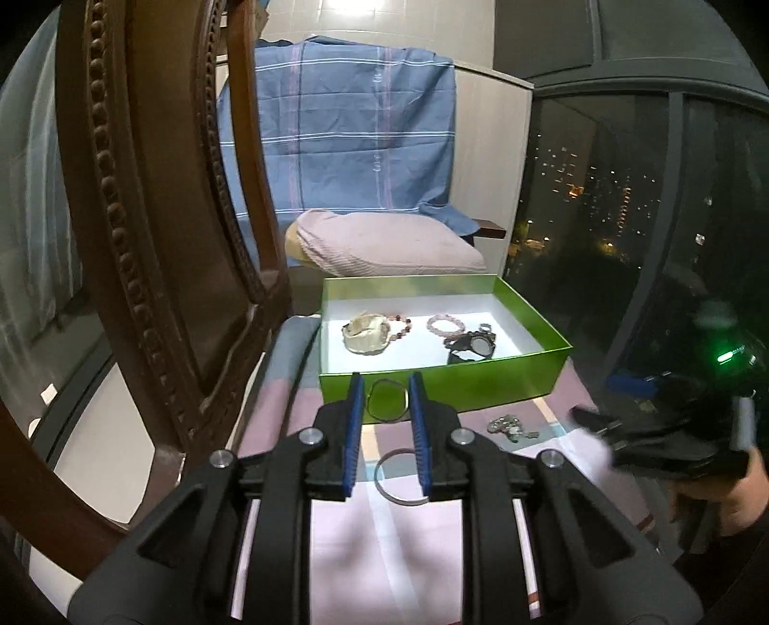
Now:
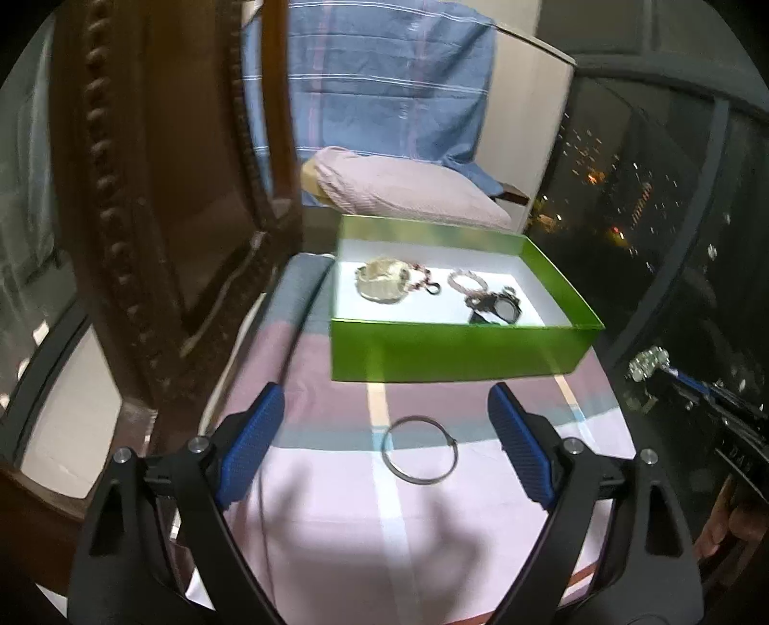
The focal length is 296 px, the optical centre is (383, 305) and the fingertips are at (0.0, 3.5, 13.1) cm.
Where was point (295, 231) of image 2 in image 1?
[284, 297]
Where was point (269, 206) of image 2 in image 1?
[259, 279]
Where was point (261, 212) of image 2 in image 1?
[252, 287]
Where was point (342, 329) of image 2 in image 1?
[332, 382]
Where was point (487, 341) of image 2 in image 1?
[465, 376]
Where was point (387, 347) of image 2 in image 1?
[374, 393]
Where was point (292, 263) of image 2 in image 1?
[284, 328]
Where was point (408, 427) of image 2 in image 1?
[397, 459]
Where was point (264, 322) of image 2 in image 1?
[265, 381]
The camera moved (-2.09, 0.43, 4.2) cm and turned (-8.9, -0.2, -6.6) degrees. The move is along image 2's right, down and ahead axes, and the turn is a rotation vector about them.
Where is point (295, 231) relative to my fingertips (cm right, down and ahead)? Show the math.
Same point in image 1: (284, 297)
Lens distortion: too large to triangulate
Depth by eye ≈ 33.1 cm
Right of the camera ≈ -10.5 cm
Down from the camera ≈ -8.7 cm
Offset = (right, down, depth) - fingertips = (-10.5, -8.7, 33.1) - (0.0, 3.5, 13.1) = (-10.5, -12.2, 20.0) cm
Between the fingers? no
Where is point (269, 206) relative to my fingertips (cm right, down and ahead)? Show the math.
Same point in image 1: (259, 279)
Lens distortion: too large to triangulate
Depth by eye ≈ 24.8 cm
Right of the camera ≈ -10.5 cm
Down from the camera ≈ -9.2 cm
Offset = (right, down, depth) - fingertips = (-10.5, -9.2, 24.8) - (0.0, 3.5, 13.1) = (-10.5, -12.7, 11.7) cm
Between the fingers? no
